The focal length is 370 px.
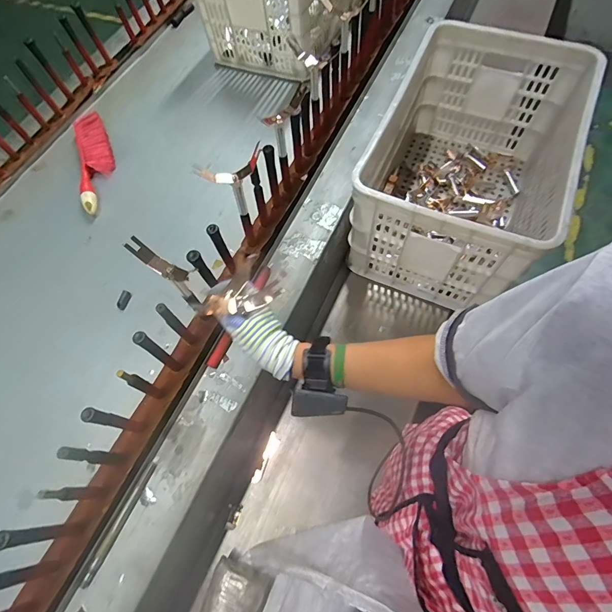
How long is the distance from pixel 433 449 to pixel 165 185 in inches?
29.19

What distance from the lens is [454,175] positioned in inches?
37.11

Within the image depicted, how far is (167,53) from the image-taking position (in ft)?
3.43

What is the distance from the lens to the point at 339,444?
0.74 metres

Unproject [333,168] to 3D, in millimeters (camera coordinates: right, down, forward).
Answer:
(62, -305, 816)

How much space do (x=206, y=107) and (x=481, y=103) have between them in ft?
2.28

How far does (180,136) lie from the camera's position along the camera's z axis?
89.7cm

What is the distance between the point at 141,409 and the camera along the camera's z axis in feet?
1.88

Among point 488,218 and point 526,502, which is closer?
point 526,502

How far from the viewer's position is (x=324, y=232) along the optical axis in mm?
733

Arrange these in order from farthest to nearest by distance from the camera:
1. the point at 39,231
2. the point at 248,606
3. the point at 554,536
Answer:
the point at 39,231 → the point at 248,606 → the point at 554,536

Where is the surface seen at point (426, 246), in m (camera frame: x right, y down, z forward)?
(0.223, -0.110, 0.680)

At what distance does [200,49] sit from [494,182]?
88.5 cm

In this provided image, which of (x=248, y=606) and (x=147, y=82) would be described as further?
(x=147, y=82)

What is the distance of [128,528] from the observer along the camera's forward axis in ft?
1.73

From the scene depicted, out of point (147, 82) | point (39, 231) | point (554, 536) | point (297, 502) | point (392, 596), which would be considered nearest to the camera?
point (554, 536)

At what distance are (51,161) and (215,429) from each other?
77.5 centimetres

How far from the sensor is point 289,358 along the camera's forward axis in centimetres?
46.4

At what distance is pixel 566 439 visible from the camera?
0.21 metres

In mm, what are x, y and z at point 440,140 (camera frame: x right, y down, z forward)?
(376, -462, 1034)

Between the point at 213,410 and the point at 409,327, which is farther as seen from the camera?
the point at 409,327

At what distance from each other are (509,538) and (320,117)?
2.595 feet

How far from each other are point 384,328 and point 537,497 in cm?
58.7
